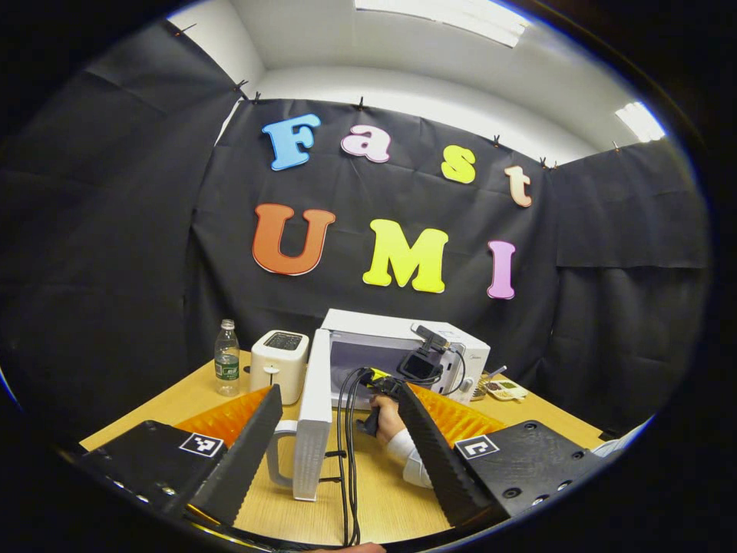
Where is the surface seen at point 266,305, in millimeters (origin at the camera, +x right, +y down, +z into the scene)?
(-376, 121, 848)

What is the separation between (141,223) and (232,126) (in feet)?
2.11

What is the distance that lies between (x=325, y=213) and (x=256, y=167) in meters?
0.38

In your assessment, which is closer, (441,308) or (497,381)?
(497,381)

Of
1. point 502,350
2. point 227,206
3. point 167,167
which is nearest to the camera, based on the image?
point 167,167

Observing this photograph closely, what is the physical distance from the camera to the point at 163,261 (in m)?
0.66

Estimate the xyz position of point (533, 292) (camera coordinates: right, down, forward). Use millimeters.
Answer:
(803, 81, 995)

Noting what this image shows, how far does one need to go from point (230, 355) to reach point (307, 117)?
1.09 meters

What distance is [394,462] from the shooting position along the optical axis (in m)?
0.33

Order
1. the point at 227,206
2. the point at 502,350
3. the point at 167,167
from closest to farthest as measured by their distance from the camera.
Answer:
the point at 167,167
the point at 227,206
the point at 502,350

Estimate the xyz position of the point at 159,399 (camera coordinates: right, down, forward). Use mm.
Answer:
(-447, 305, 317)

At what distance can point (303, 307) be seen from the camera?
87.1 centimetres

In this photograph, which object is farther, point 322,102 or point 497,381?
point 322,102

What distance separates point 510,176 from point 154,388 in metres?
1.99

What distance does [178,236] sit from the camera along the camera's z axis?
0.71 metres

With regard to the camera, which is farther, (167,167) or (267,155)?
(267,155)

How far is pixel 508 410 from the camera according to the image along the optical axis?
0.54 m

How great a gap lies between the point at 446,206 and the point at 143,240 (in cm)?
118.0

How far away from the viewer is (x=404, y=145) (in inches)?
37.15

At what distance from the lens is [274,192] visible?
0.85 metres

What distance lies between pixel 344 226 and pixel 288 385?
0.66 metres

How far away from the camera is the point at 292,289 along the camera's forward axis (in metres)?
0.87

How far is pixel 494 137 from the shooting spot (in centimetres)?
105.7
